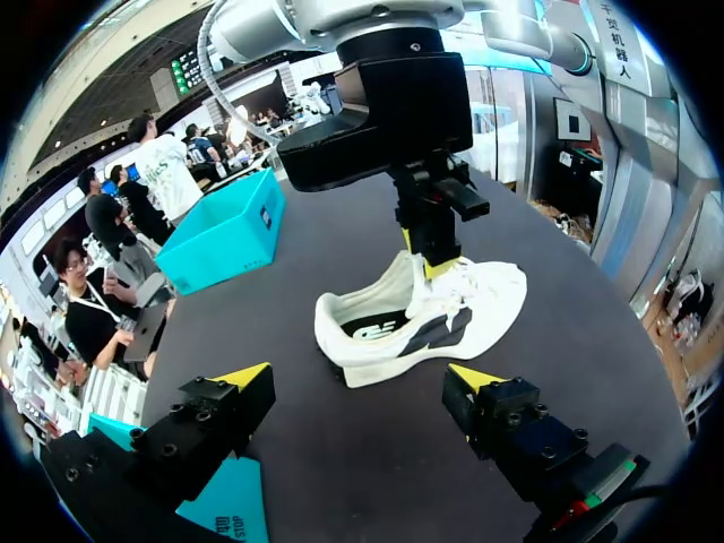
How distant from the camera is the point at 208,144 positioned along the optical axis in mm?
2369

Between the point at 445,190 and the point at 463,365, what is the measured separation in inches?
9.17

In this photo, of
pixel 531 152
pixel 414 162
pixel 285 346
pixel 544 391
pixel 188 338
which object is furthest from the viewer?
pixel 531 152

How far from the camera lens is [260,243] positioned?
1.595ft

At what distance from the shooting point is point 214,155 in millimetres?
2414

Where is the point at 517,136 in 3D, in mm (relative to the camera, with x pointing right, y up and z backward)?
(1360, 1213, -1465)

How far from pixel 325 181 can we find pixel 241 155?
2557 mm

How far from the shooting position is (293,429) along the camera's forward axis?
0.831 feet

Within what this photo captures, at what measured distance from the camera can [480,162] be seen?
74.00 inches

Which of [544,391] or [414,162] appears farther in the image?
[544,391]

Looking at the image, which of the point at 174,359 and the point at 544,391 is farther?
the point at 174,359

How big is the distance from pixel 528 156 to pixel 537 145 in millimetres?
147

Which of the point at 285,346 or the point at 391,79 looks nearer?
the point at 391,79

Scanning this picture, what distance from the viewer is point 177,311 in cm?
48.9

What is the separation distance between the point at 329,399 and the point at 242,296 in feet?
0.997

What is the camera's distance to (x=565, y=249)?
13.66 inches

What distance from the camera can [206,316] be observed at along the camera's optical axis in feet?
1.472

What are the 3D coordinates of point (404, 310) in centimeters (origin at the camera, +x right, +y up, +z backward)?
(5.7, -4.3, -30.1)

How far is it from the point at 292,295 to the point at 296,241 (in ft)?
0.600

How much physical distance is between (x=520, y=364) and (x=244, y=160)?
2.468 metres

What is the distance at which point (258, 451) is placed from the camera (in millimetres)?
232

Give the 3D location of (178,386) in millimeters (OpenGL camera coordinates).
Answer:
(-348, -210, -325)

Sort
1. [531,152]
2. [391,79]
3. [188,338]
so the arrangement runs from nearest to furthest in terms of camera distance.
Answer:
[391,79] < [188,338] < [531,152]
